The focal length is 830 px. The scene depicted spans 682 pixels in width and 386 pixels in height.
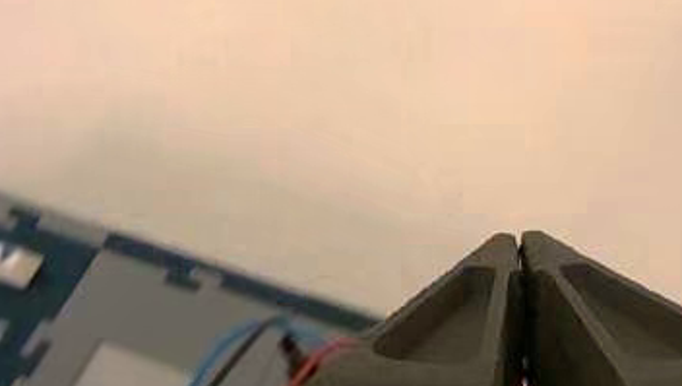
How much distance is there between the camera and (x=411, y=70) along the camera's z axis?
530 mm

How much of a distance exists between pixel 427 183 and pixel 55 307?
0.678 ft

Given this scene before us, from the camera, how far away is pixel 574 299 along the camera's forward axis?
103 millimetres

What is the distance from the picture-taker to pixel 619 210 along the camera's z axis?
0.451 metres

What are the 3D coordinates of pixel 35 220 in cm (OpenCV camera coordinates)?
(-14.0, 1.1, 41.3)

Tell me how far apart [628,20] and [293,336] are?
1.032ft

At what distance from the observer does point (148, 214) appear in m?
0.510

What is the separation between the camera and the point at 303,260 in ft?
1.555

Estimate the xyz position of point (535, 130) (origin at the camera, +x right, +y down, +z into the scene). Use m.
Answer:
(0.118, -0.038, 0.488)

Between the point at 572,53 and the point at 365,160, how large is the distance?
0.495ft

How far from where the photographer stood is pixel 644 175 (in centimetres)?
45.9

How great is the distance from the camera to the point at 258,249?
48.3 cm

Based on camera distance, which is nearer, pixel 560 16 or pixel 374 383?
pixel 374 383

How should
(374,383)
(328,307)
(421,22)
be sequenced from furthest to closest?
(421,22) → (328,307) → (374,383)

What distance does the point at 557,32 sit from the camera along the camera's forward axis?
0.524 m

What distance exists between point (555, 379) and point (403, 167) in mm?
382

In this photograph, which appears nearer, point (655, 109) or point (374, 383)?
point (374, 383)

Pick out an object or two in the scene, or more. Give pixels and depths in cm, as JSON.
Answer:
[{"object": "top slider", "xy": [14, 264], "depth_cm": 38.8}]
